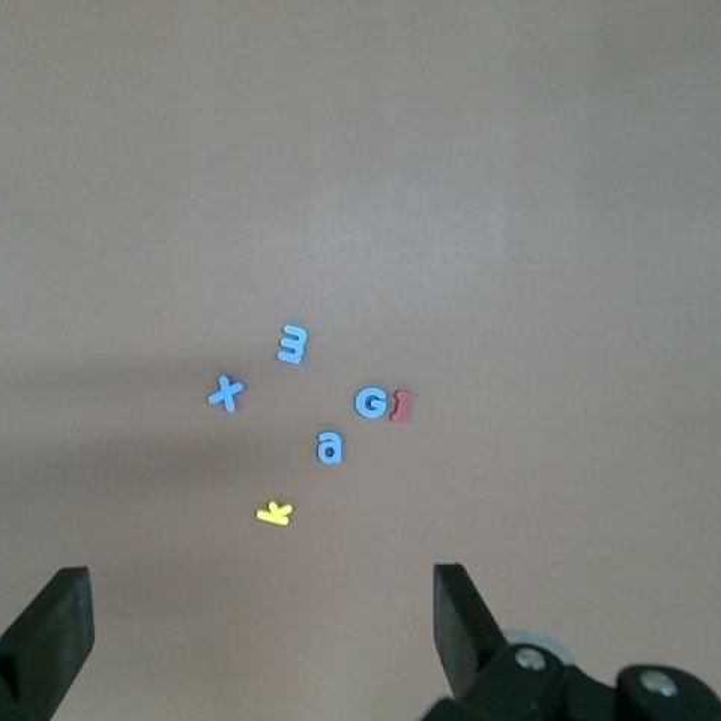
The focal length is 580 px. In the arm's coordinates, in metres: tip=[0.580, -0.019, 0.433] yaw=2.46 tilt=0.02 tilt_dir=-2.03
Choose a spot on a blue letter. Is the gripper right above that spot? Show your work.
Blue letter: at (370, 401)
Spot straight below the gripper: (289, 378)
Offset right in the picture ~ 0.083 m
Offset up in the picture ~ -0.025 m
Picture right, in the arm's axes = (cos(yaw), sin(yaw)) = (cos(2.46), sin(2.46)) = (-0.777, 0.630)
Picture up, in the arm's axes = (-sin(yaw), cos(yaw)) = (-0.630, -0.777)
Move = offset right * picture right + offset up * picture up = 0.083 * (-0.777, 0.630) + (-0.025) * (-0.630, -0.777) = (-0.049, 0.072) m
Goal = tip + move = (0.580, -0.019) + (-0.049, 0.072) = (0.531, 0.053) m
Length of the move = sqrt((-0.049)**2 + 0.072**2) = 0.087 m
Lined up (within 0.02 m)? 0.087 >= 0.02, so no
